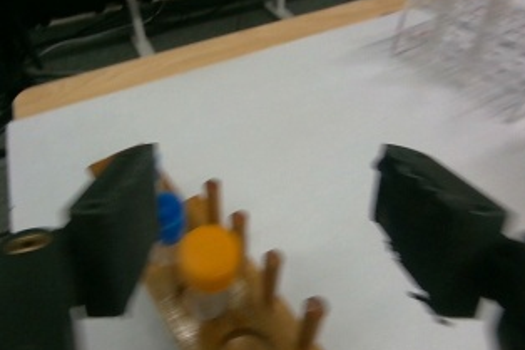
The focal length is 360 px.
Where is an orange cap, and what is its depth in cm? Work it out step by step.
Pixel: (211, 247)
Edges: (208, 225), (208, 292)
Span in the image = 292 − 225 = 67 px
Actual span ≈ 2.3 cm
Distance = focal length × actual span / span in the image = 360 × 2.3 / 67 = 12.4 cm
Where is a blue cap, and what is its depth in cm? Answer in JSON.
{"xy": [171, 211], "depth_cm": 14.0}
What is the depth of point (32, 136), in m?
0.366
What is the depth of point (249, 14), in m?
1.979
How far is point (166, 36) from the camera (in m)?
1.842
